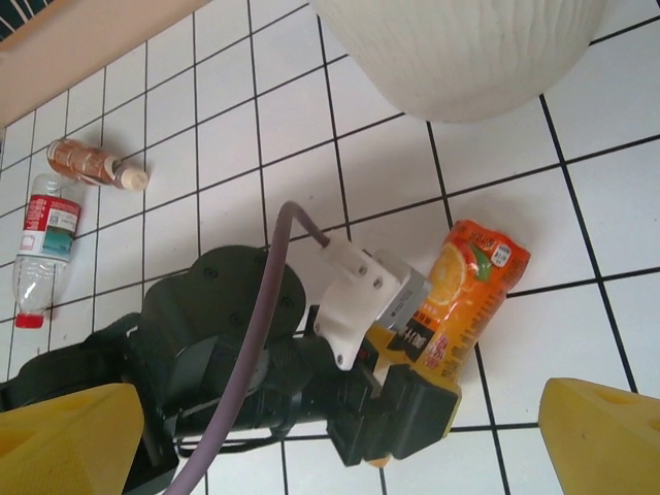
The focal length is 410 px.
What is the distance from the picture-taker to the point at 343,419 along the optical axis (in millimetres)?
260

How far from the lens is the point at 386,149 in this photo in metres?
0.416

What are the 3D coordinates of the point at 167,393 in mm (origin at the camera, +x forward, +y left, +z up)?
(178, 71, -62)

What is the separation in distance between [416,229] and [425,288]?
12.1cm

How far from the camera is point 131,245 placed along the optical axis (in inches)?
22.15

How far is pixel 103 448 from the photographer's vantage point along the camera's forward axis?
79 mm

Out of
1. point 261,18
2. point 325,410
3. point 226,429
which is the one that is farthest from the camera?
point 261,18

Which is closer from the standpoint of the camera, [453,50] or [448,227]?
[453,50]

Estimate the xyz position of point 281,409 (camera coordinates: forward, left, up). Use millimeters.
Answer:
(242, 29, -94)

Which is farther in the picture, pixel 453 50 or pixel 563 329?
pixel 563 329

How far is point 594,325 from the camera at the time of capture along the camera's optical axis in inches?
12.03

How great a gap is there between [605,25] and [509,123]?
0.109 meters

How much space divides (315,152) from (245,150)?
100 millimetres

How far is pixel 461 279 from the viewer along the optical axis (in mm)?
298

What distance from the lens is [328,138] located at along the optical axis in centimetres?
45.1

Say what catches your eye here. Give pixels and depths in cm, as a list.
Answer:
- orange bottle [469, 284]: 29.6 cm

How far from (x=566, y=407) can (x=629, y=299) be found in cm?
27.9

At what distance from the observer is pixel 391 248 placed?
1.286 ft
